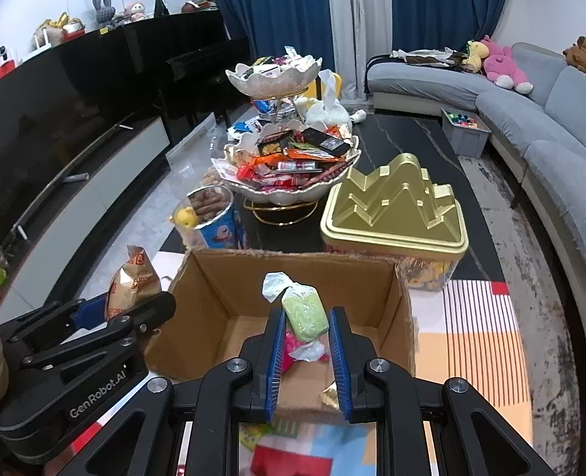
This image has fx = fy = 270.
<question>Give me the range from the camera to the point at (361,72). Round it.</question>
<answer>The depth of the point at (361,72) is 2.03 m.</answer>
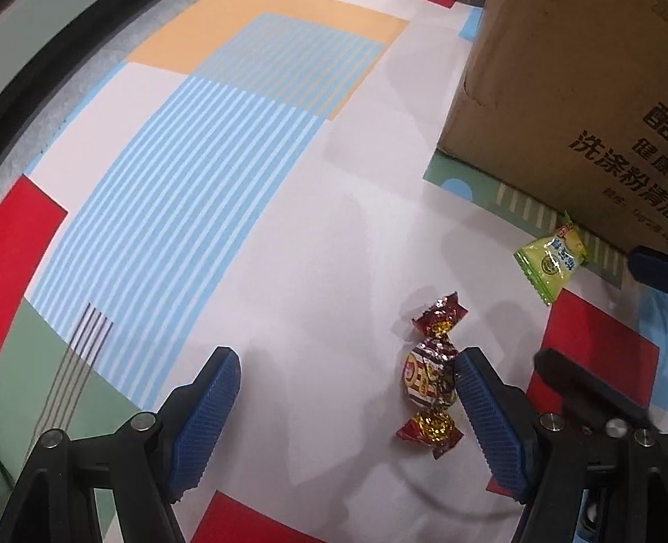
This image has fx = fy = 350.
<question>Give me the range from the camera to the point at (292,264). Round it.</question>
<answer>The depth of the point at (292,264) is 0.15 m.</answer>
